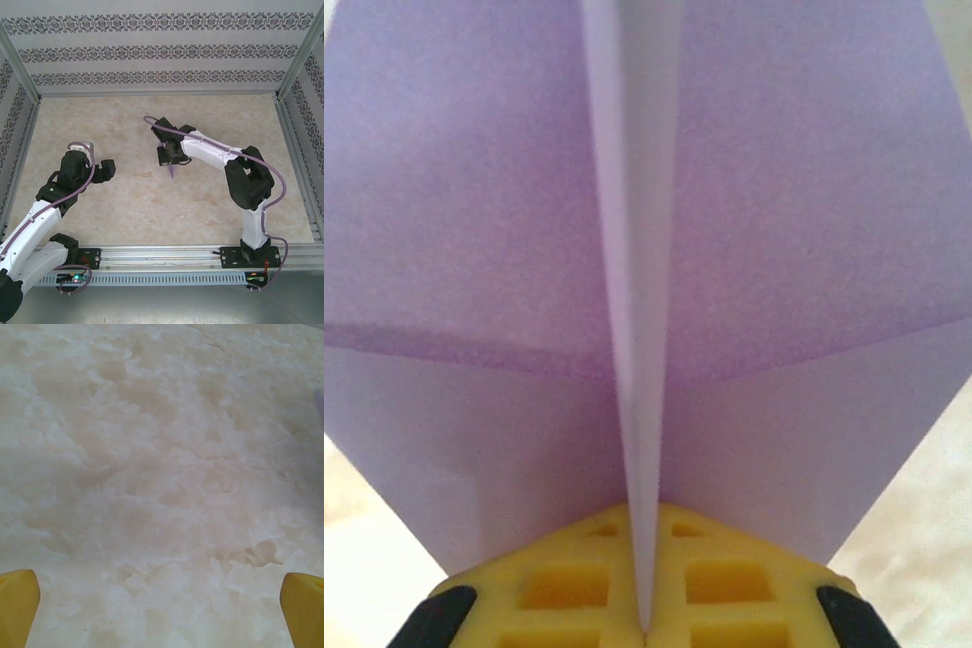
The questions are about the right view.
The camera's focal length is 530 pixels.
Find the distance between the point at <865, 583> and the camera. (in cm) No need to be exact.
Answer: about 15 centimetres
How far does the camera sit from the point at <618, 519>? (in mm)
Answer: about 82 millimetres
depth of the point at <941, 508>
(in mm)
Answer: about 147 millimetres
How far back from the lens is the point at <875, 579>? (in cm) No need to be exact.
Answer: about 15 centimetres
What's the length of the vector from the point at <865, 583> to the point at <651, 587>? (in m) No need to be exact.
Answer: about 0.12 metres
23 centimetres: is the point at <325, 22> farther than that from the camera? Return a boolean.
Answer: false
